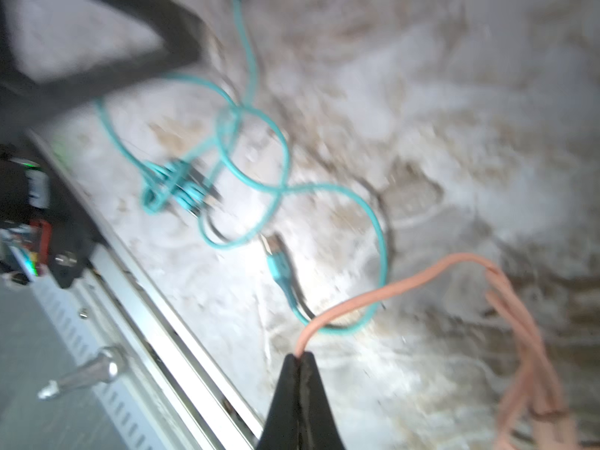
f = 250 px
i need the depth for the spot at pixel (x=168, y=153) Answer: Its depth is about 20.9 cm.
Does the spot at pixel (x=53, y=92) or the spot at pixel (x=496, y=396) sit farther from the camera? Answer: Probably the spot at pixel (x=496, y=396).
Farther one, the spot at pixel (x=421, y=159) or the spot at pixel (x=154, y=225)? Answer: The farther one is the spot at pixel (x=154, y=225).
